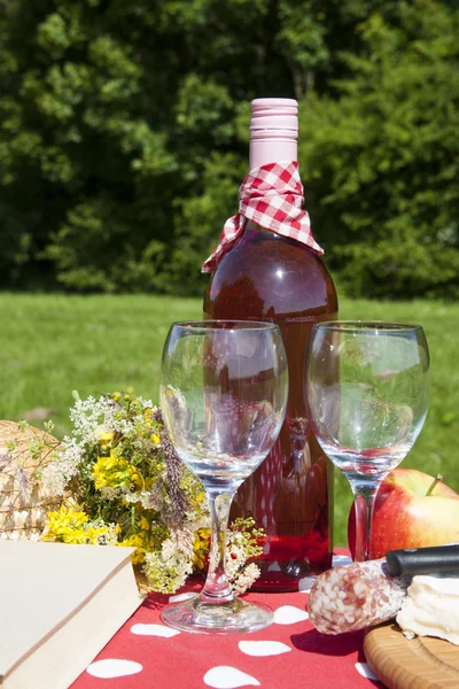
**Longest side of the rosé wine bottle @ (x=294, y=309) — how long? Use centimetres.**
30.0

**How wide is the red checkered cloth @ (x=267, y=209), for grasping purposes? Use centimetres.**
8.1

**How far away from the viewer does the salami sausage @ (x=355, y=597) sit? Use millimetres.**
705

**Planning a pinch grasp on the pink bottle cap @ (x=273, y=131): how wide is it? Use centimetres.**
2.9

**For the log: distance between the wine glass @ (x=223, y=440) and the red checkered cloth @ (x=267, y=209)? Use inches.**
7.0

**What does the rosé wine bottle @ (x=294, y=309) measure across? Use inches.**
2.8

